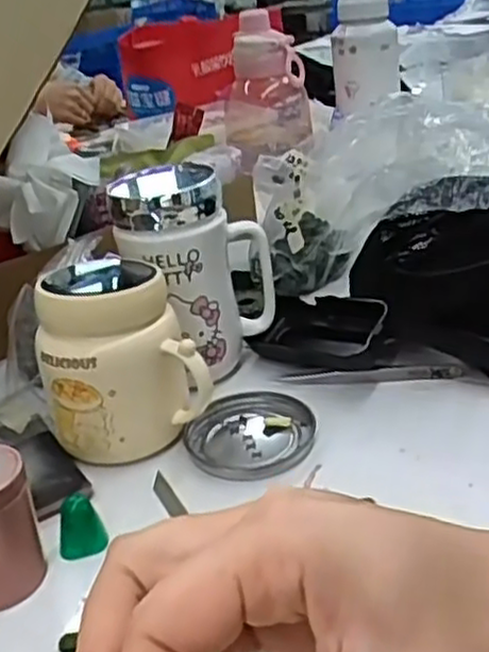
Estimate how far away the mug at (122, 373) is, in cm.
46.8
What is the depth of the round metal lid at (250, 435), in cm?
46.6
